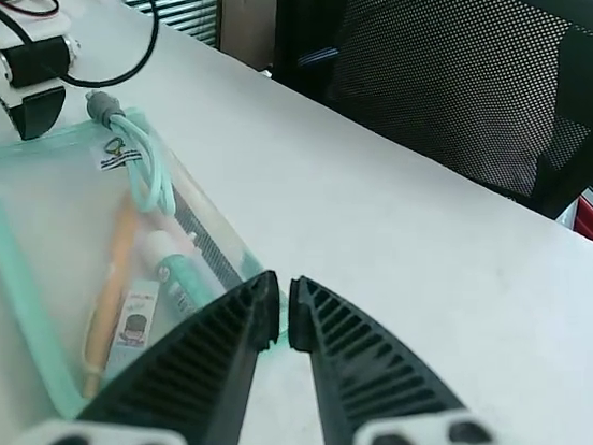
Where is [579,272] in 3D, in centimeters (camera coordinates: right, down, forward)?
(24.5, 4.3, 41.2)

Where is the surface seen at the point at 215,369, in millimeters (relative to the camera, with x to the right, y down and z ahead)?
(-16, 29, 98)

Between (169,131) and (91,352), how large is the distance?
20.4 centimetres

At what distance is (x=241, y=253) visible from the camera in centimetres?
32.7

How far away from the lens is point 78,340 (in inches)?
10.40

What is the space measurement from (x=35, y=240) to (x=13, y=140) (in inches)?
3.85

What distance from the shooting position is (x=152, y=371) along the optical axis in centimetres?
9.6

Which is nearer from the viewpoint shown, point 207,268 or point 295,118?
point 207,268

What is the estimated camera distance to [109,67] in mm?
455

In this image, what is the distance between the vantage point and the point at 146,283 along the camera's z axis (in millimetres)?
296

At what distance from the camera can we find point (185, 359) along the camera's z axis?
0.329 feet

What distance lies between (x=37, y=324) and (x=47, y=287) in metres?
0.025

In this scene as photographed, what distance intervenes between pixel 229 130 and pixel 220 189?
3.29 inches

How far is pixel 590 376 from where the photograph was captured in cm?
32.6

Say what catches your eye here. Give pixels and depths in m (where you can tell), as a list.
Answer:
- black mesh chair (446, 67)
- pouch (27, 218): 0.312 m

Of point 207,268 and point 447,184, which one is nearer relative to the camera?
point 207,268

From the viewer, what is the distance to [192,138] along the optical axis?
40.7cm
